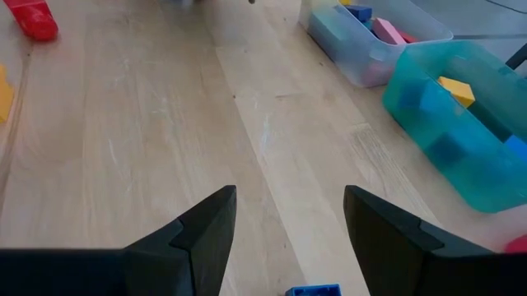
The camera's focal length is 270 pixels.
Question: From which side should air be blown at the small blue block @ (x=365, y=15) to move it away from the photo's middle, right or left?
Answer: left

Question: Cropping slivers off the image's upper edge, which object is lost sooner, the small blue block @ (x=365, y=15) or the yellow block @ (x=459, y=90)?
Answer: the small blue block

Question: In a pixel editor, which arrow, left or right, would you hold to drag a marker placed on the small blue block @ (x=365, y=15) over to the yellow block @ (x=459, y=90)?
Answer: right

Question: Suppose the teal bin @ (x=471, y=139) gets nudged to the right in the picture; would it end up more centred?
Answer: no

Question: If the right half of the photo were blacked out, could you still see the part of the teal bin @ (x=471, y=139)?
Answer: no

